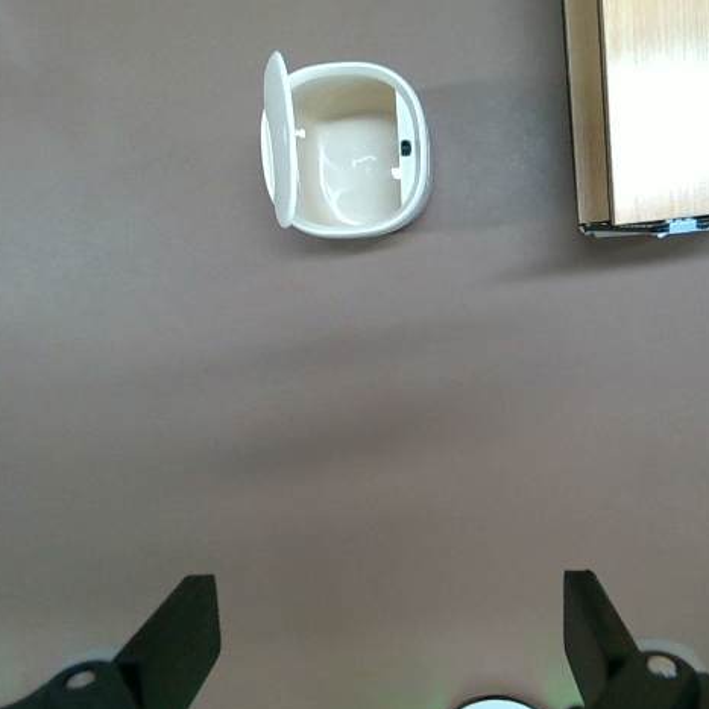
To fit around the trash can, the fingers should spread 5.2 inches.
